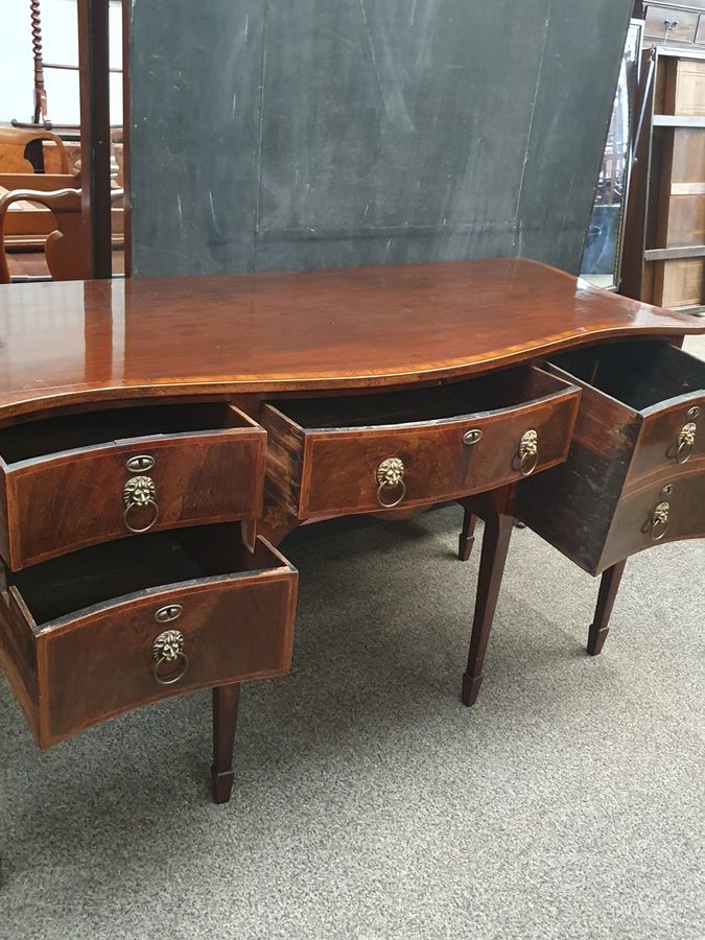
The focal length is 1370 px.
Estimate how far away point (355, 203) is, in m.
3.028
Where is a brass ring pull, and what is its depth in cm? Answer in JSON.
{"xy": [169, 656], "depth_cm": 213.6}
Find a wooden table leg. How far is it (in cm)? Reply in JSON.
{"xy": [487, 588], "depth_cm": 274.3}
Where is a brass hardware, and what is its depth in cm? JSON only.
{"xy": [140, 500], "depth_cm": 208.9}
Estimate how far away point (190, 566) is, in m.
2.440
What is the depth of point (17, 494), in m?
1.966
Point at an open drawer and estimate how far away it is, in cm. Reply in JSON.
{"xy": [417, 441], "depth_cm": 228.5}
